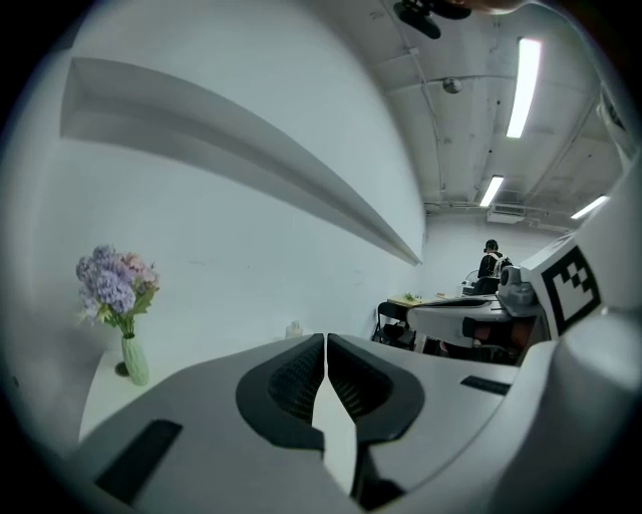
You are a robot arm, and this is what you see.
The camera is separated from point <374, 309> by 61.1 inches.
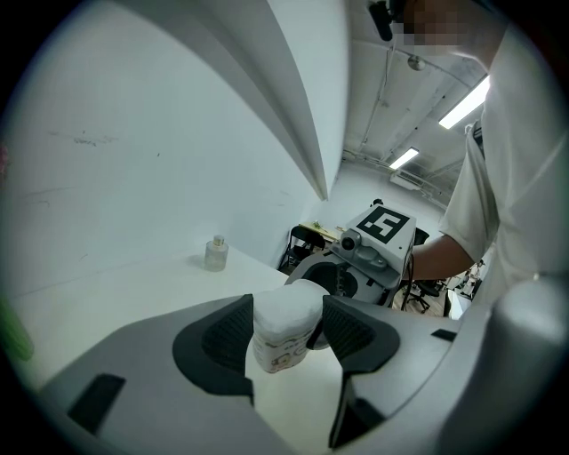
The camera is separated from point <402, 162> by 90.2 inches.
